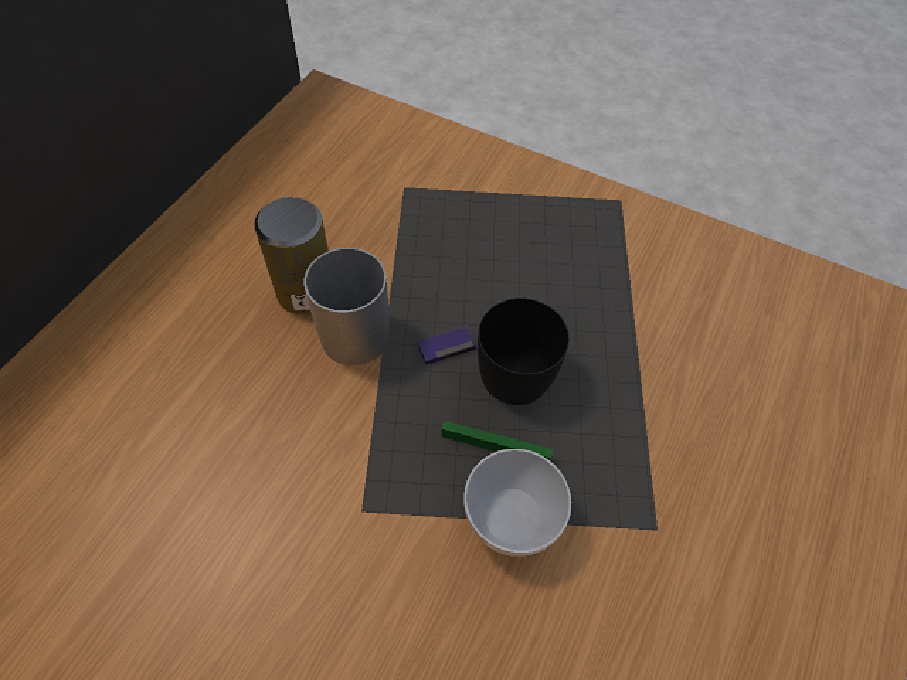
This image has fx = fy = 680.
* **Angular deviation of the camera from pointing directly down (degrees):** 33 degrees
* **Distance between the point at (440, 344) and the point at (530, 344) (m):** 0.097 metres
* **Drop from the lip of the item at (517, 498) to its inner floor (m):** 0.046 metres
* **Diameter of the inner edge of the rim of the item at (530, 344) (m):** 0.085 metres
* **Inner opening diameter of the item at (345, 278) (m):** 0.075 metres
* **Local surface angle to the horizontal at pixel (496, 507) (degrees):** 0 degrees
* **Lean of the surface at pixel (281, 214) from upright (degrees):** 90 degrees
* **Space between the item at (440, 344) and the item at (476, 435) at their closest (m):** 0.076 metres
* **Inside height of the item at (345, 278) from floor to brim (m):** 0.096 metres
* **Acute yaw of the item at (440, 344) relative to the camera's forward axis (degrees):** 66 degrees
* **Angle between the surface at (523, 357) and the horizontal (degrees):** 0 degrees
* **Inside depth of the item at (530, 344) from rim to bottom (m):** 0.071 metres
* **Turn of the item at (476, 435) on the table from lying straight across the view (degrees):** 16 degrees
